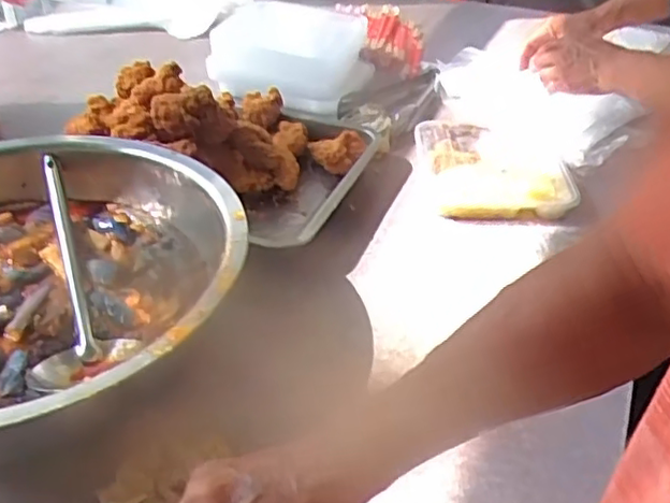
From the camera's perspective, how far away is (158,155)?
718mm

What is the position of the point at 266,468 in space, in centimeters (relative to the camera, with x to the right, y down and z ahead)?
(-3.2, 10.3, 32.6)

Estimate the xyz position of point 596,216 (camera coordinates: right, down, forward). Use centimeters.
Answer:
(31.1, -4.1, 81.4)

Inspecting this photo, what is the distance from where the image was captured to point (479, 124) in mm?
946

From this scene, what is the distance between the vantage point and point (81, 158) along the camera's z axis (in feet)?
2.406

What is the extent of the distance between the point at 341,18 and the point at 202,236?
2.089ft

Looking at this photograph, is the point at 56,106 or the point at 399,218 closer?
the point at 399,218

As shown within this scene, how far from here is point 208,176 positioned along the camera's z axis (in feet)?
2.234

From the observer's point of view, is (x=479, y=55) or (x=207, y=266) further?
(x=479, y=55)

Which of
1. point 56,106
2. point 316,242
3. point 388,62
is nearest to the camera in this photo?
point 316,242

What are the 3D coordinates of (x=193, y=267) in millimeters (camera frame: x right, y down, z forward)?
(-141, 16, 682)

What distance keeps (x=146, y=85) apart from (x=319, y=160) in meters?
0.235

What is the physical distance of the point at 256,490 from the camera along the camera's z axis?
1.030ft

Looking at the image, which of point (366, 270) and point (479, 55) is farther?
point (479, 55)

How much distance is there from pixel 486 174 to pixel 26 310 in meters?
0.530

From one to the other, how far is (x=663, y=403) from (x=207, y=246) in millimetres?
490

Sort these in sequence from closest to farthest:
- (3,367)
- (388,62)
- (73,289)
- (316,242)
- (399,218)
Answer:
(3,367)
(73,289)
(316,242)
(399,218)
(388,62)

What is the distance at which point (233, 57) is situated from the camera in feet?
3.517

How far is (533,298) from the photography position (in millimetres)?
370

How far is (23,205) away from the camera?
74.2cm

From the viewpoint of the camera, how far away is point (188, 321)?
514 mm

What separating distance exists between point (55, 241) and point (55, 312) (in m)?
0.098

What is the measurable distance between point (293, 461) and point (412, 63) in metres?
0.976
